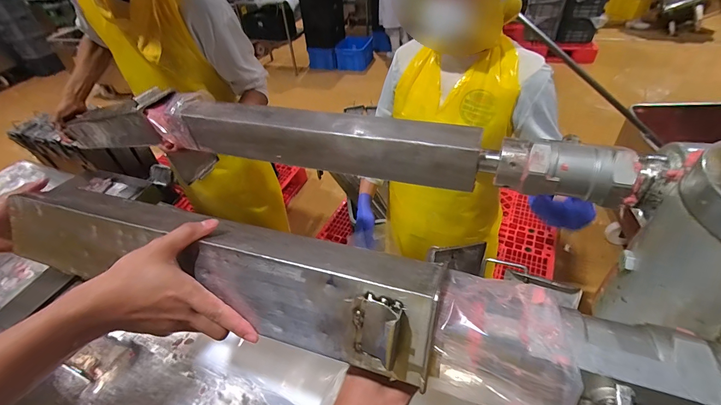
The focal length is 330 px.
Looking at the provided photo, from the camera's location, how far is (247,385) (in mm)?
781

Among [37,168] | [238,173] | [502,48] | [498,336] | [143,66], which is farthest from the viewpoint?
[37,168]

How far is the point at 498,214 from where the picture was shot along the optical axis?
980mm

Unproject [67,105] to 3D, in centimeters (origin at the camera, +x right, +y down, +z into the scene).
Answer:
(-92.6, -30.8, 104.8)

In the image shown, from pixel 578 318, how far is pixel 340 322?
210 millimetres

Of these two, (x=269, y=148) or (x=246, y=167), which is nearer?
(x=269, y=148)

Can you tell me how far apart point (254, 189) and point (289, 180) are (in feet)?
3.381

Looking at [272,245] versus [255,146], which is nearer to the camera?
[272,245]

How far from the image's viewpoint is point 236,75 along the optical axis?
3.137 ft

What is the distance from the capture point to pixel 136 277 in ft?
1.110

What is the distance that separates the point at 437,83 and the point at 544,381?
2.146 ft

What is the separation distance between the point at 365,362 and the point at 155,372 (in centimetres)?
75.7

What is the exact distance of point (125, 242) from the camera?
409 millimetres

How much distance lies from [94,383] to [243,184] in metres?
0.676

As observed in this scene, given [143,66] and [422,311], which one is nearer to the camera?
[422,311]

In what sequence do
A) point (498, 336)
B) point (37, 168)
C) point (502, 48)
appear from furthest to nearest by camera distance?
point (37, 168), point (502, 48), point (498, 336)

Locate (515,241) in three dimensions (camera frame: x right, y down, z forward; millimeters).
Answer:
(794, 200, 1701)

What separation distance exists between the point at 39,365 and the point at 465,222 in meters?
0.804

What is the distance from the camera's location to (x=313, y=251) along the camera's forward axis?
0.366 m

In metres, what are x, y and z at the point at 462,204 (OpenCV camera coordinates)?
(0.263, 0.005, 0.857)

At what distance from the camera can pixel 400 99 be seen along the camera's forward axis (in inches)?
33.36

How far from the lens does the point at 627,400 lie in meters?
0.235

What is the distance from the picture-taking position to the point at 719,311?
0.971 feet
